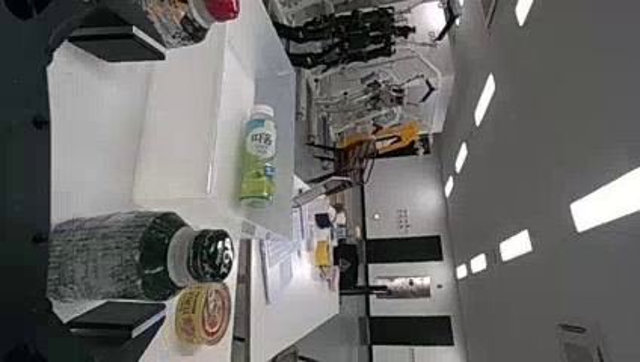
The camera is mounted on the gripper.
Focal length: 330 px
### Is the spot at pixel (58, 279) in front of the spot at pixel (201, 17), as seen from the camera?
yes

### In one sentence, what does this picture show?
It shows a sideways view of a lab-like room, with a green drink bottle in a pale container on a white table and robotic equipment behind it.

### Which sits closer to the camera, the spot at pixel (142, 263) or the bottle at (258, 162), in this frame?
spot at pixel (142, 263)

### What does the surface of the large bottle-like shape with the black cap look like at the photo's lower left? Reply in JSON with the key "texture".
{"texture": "rough and streaky, in grey and black"}

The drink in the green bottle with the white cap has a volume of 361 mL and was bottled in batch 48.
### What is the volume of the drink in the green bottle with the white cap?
The drink's volume is 361 mL.

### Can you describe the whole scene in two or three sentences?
The photo is turned on its side and shows a large indoor room with white tables and bright ceiling lights. Close to the camera are a pale container holding a green drink bottle, a yellow and red tin, and dark, streaky bottle-like shapes. Farther back are a chair, dark mechanical equipment and a white wall with dark panels.

